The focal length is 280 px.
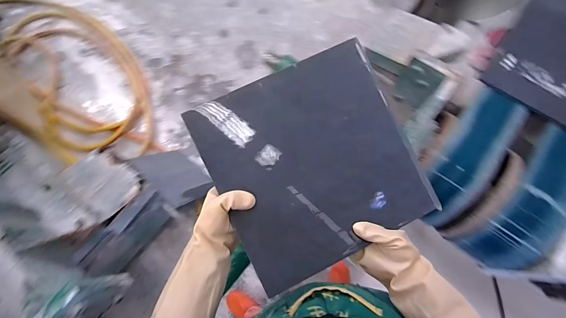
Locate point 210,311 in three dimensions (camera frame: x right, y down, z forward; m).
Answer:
(-0.096, 0.203, 0.379)

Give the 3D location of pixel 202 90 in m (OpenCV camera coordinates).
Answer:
(-0.442, -0.379, 1.569)

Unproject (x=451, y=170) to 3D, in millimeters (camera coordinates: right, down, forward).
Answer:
(386, 26, 653)

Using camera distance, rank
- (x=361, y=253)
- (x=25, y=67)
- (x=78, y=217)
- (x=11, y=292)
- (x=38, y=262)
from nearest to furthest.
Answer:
(x=361, y=253) → (x=11, y=292) → (x=38, y=262) → (x=78, y=217) → (x=25, y=67)

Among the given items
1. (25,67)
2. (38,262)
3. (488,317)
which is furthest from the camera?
(25,67)

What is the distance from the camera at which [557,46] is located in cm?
88.0

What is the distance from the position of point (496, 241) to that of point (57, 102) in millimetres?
1924

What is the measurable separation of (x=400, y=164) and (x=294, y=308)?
0.876 feet

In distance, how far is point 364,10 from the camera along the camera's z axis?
1.657m

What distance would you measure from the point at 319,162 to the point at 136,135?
128.1 centimetres

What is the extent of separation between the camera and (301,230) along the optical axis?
1.412 ft

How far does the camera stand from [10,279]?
0.682 m

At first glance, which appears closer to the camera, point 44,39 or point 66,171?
point 66,171

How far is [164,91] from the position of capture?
152.1cm

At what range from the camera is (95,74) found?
1.573 metres

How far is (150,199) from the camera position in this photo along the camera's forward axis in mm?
1063

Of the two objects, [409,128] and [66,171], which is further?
[66,171]

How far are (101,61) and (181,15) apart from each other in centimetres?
50.8

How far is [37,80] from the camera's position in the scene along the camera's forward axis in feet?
5.100

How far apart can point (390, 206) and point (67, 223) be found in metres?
0.974

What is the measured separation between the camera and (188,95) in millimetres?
1559

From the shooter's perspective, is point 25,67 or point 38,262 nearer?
point 38,262

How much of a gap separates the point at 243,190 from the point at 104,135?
1.362 metres
